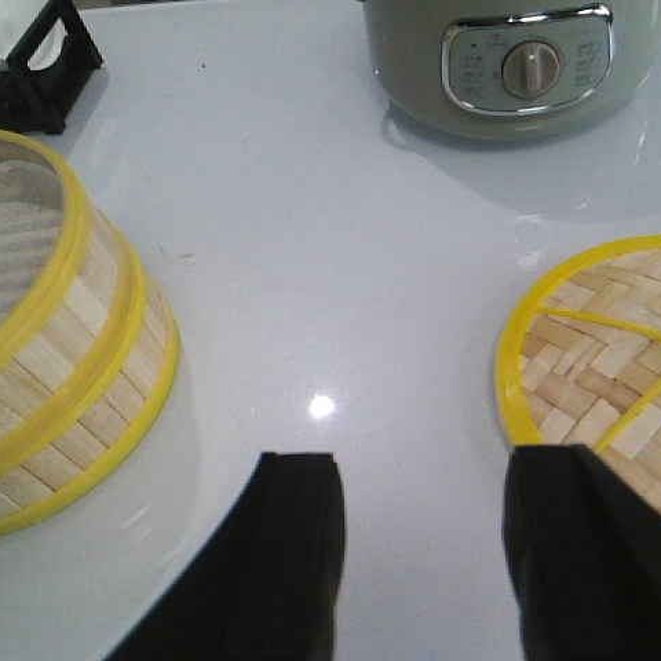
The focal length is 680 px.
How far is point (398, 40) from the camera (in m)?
0.508
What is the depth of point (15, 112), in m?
0.629
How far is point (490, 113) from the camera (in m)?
0.504
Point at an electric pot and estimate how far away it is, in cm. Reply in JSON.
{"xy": [519, 62], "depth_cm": 47.1}
